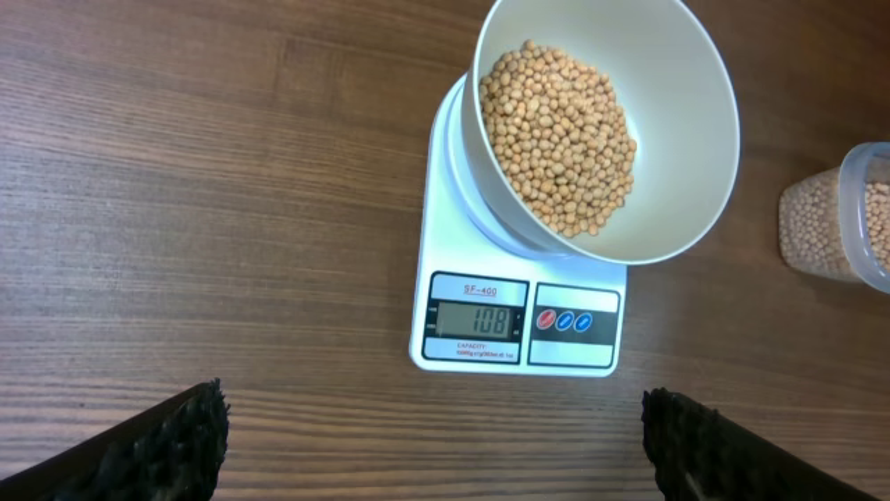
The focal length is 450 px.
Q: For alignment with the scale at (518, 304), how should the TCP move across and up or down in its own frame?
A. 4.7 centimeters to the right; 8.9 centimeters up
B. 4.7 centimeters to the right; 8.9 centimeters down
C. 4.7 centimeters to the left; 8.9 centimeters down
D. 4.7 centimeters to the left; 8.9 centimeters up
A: B
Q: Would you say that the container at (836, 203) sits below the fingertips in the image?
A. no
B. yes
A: A
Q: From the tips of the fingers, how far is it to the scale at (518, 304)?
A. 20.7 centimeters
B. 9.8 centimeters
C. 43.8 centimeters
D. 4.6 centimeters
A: A
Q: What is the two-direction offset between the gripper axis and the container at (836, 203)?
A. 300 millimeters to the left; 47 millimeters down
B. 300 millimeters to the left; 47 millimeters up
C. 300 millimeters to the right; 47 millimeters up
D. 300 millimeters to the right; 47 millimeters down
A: D
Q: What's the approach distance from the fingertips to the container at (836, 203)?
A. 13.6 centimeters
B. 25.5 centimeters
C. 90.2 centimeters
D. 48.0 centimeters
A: B
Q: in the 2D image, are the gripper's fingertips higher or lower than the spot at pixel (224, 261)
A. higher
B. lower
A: B
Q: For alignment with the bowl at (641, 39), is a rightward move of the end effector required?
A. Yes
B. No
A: A
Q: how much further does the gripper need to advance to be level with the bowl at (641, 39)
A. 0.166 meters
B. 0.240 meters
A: B
